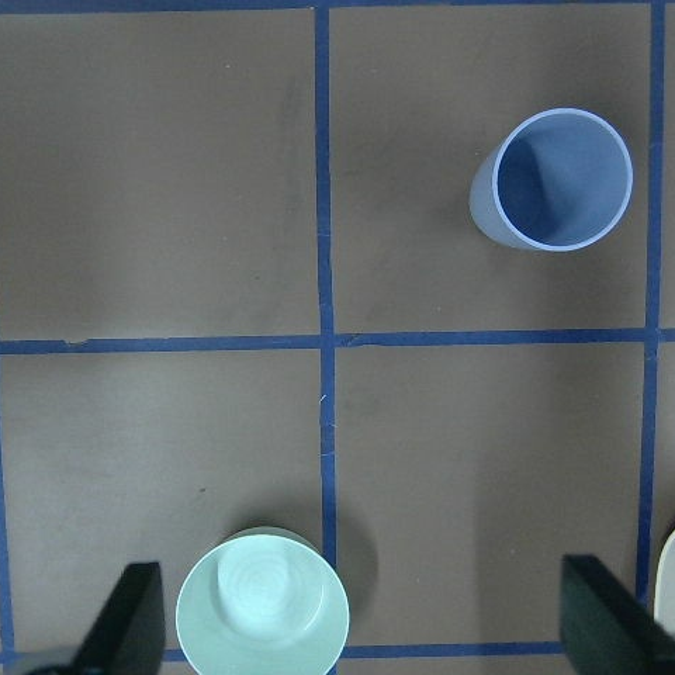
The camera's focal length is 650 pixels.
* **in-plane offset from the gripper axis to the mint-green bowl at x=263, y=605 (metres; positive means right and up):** [-0.047, -0.178]
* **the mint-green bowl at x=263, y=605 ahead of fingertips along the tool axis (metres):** 0.310
